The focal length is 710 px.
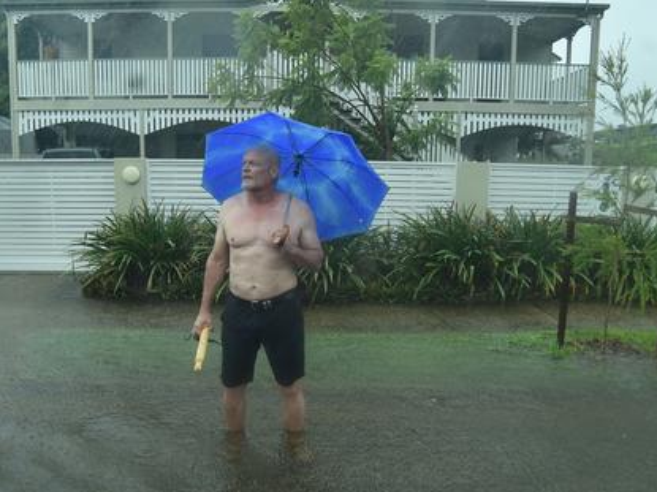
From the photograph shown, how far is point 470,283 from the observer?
724cm

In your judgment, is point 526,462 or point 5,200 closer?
point 526,462

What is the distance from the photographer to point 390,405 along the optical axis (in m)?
4.51

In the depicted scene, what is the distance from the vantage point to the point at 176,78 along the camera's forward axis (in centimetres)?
1761

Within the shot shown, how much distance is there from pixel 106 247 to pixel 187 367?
2.91 metres

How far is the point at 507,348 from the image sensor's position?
230 inches

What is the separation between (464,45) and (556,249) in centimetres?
1366

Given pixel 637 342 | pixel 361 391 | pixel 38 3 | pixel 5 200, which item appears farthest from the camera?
pixel 38 3

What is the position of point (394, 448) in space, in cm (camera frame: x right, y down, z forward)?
(36, 110, 388)

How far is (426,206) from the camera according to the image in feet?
27.4

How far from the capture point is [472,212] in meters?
8.15

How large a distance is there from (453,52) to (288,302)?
696 inches

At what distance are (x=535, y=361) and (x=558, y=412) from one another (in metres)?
1.08

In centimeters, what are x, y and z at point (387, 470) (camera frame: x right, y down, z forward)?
(30, 114, 361)

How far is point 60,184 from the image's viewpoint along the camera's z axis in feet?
28.3

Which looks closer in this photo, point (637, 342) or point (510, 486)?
point (510, 486)

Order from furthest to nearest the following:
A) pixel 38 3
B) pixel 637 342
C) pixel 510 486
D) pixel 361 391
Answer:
pixel 38 3, pixel 637 342, pixel 361 391, pixel 510 486

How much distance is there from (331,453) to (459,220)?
14.4 feet

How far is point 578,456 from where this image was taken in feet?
12.4

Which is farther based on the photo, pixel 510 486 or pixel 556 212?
pixel 556 212

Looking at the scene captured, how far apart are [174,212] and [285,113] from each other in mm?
6885

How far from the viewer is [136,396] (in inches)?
183

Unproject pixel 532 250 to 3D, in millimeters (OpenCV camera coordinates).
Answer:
(2152, 49, 7510)
